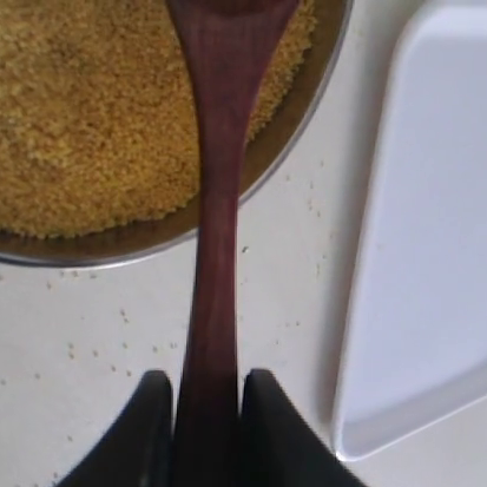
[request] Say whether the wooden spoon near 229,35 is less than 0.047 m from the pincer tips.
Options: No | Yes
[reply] No
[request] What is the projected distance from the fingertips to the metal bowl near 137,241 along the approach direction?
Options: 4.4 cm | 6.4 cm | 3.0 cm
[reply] 4.4 cm
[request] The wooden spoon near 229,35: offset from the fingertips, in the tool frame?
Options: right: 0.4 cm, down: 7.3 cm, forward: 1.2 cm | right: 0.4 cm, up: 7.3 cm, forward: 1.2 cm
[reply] right: 0.4 cm, up: 7.3 cm, forward: 1.2 cm
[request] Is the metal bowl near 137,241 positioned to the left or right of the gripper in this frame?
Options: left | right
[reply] left
